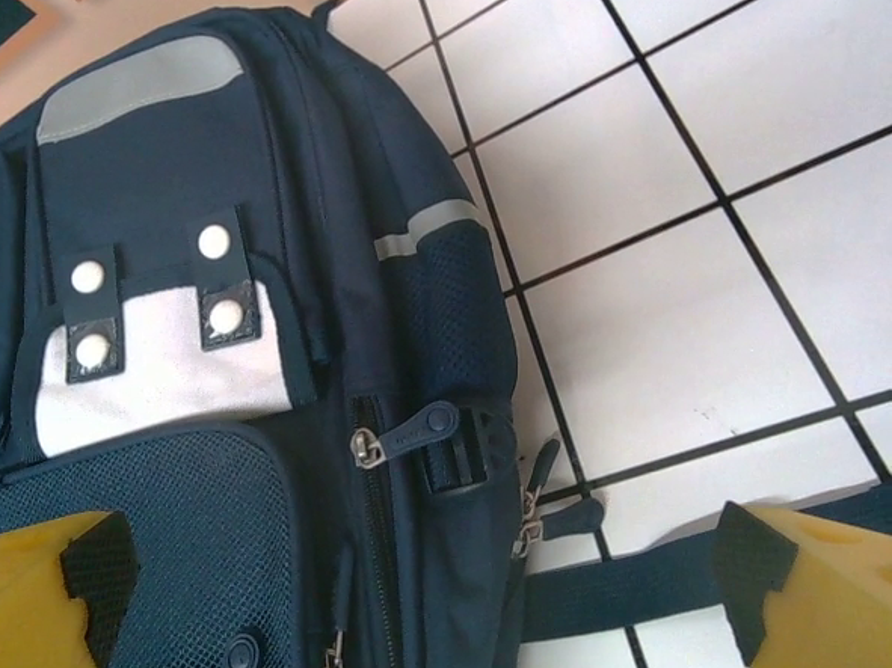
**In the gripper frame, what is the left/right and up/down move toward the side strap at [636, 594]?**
3.3 inches right and 4.7 inches down

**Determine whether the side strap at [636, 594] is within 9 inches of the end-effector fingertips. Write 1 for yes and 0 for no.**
1

